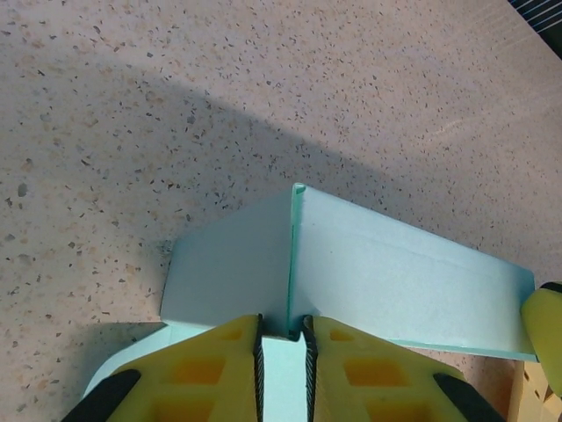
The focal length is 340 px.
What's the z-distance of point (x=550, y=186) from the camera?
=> 47.0 cm
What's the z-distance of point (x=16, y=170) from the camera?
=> 14.1 cm
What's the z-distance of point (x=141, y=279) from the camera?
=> 16.2 cm
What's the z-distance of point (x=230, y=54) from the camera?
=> 20.9 cm
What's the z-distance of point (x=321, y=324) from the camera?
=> 8.4 cm
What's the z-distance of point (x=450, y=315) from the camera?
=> 12.3 cm
